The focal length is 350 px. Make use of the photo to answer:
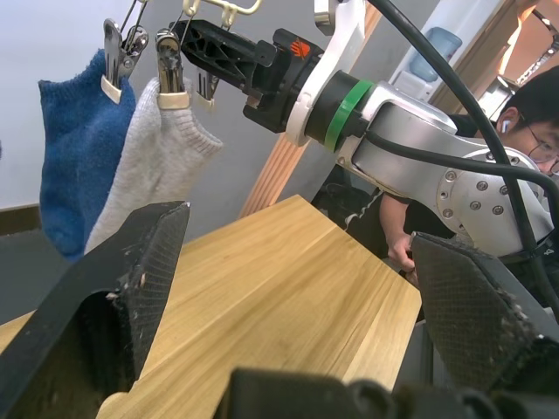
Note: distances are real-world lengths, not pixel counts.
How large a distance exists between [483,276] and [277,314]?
1.218 ft

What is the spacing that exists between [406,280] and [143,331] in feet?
1.845

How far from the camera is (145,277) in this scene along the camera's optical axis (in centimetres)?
6.9

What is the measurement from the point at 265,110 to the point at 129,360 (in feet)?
0.576

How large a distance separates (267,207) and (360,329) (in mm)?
268

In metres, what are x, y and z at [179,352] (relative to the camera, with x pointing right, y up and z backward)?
(-0.093, -0.136, -0.345)

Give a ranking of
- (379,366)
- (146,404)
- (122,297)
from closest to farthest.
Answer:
(122,297), (146,404), (379,366)

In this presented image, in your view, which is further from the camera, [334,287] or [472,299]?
[334,287]

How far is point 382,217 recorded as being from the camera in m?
0.917

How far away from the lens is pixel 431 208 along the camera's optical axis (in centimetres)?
22.4

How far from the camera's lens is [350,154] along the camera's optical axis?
0.217m

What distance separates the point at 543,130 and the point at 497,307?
0.948m

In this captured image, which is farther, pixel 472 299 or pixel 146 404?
pixel 146 404

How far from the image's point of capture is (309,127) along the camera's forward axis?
21.4cm

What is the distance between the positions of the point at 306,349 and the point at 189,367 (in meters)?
0.133

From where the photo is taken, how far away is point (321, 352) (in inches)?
15.78

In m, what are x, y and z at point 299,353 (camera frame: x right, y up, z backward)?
(0.028, -0.156, -0.390)

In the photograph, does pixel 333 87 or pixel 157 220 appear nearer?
pixel 157 220

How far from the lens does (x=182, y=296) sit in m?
0.405

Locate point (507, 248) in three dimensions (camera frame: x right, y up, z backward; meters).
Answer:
(0.138, -0.020, -0.203)

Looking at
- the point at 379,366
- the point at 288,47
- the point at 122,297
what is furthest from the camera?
the point at 379,366

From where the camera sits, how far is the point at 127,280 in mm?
62

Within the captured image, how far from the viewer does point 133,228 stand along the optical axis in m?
0.077
